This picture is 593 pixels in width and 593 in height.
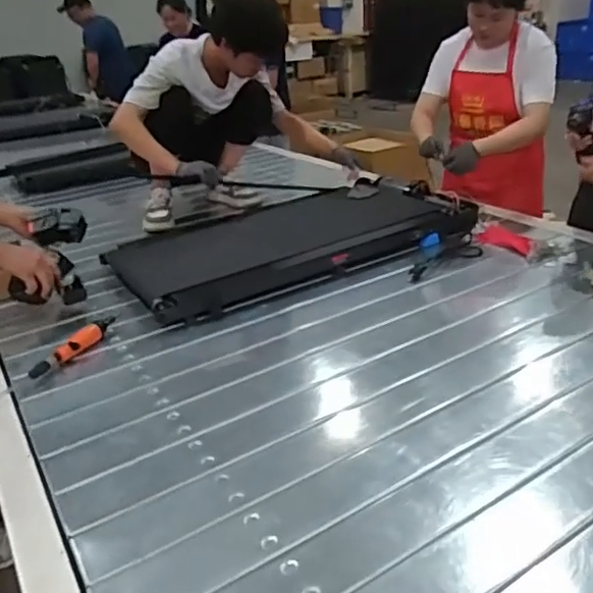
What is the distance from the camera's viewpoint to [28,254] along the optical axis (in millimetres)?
1432

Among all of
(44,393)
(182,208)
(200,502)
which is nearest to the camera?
(200,502)

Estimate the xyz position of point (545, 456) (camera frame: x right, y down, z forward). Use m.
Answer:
(0.385, 0.248, 0.927)

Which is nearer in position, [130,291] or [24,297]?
[24,297]

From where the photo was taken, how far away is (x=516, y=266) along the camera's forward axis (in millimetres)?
1679

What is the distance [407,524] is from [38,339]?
1.094 m

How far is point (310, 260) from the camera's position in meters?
1.674

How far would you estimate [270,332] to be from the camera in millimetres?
1470

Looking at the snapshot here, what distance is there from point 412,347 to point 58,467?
28.28 inches

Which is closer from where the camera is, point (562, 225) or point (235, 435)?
point (235, 435)

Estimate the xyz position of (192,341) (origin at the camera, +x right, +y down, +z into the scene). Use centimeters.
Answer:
(-24.4, 10.6, 140.0)

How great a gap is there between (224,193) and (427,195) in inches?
31.87

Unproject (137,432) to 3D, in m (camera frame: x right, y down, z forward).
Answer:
(-0.292, 0.249, 1.097)

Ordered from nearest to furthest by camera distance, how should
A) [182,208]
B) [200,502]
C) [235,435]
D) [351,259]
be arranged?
[200,502] < [235,435] < [351,259] < [182,208]

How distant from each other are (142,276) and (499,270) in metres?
1.051

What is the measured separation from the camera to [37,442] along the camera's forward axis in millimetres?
1062

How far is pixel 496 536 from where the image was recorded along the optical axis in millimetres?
808

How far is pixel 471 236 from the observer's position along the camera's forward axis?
1829 millimetres

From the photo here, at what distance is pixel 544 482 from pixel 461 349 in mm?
397

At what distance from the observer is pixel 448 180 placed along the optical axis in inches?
91.02

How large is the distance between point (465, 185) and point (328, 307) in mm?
984

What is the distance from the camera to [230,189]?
239.8cm

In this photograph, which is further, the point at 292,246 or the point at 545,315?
the point at 292,246
